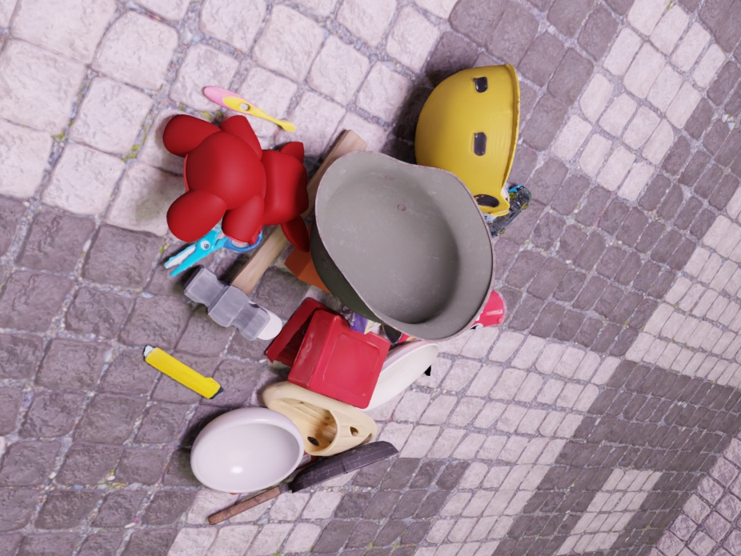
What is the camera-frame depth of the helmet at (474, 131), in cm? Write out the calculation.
Edges: (485, 65), (485, 214)
Actual span parallel to the image plane ~ 20.8 cm
Span in the image = 214 - 65 = 149 px
Focal length ~ 730 px
Depth = focal length * actual span / span in the image = 730 * 20.8 / 149 = 101.9 cm
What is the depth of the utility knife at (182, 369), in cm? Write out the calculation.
Edges: (143, 350), (219, 393)
Actual span parallel to the image plane ~ 12.8 cm
Span in the image = sqrt((219 - 143)**2 + (393 - 350)**2) = 87 px
Depth = focal length * actual span / span in the image = 730 * 12.8 / 87 = 107.4 cm
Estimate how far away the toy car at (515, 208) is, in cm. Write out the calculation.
Edges: (525, 186), (492, 236)
Actual span parallel to the image plane ~ 10.3 cm
Span in the image = sqrt((525 - 492)**2 + (236 - 186)**2) = 60 px
Depth = focal length * actual span / span in the image = 730 * 10.3 / 60 = 125.3 cm
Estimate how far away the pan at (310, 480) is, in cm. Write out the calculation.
Edges: (207, 518), (394, 446)
Actual span parallel to the image plane ~ 35.2 cm
Span in the image = sqrt((394 - 207)**2 + (518 - 446)**2) = 200 px
Depth = focal length * actual span / span in the image = 730 * 35.2 / 200 = 128.5 cm
